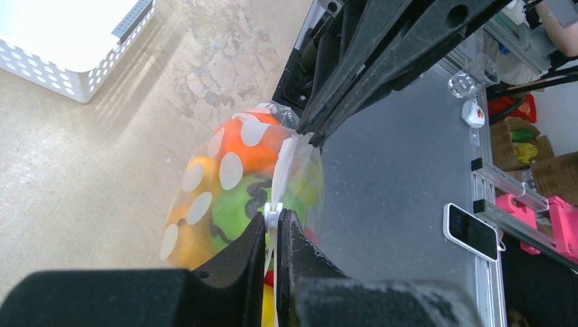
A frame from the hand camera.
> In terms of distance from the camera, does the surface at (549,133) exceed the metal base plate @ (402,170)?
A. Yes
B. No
A
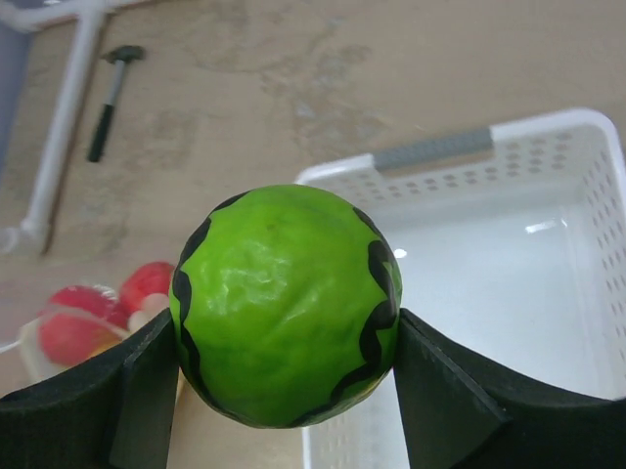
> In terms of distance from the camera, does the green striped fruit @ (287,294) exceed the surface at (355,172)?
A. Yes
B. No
B
